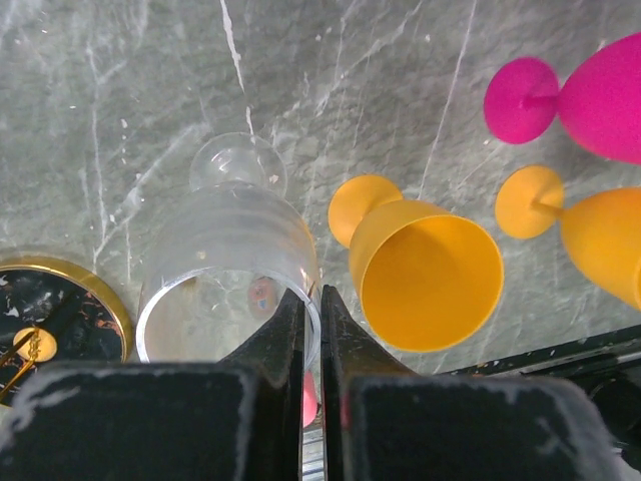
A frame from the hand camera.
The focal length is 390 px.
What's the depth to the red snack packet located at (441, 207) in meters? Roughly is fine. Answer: I can't see the red snack packet here.
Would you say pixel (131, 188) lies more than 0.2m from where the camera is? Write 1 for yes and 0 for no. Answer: 1
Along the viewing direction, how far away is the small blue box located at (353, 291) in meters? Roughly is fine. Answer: I can't find the small blue box in this picture.
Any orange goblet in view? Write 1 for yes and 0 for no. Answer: 1
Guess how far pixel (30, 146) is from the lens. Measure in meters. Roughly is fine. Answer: ~0.31m
